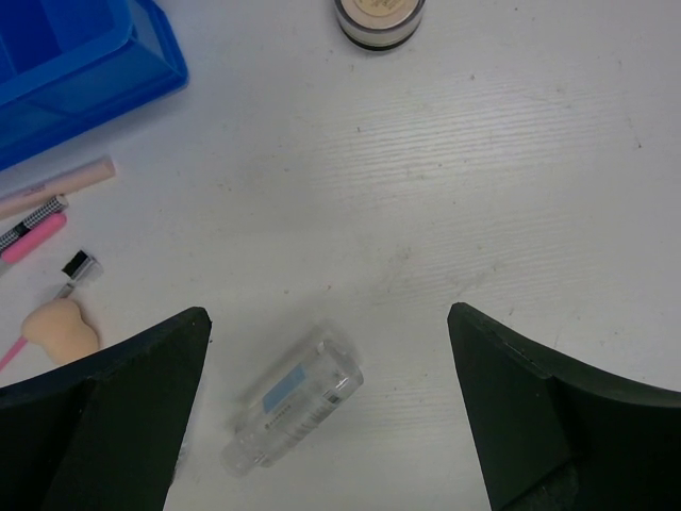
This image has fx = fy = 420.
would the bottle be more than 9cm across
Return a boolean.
False

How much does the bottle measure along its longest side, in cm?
I make the bottle about 12.1cm.

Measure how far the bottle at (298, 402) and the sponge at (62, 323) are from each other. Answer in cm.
I get 18.7cm.

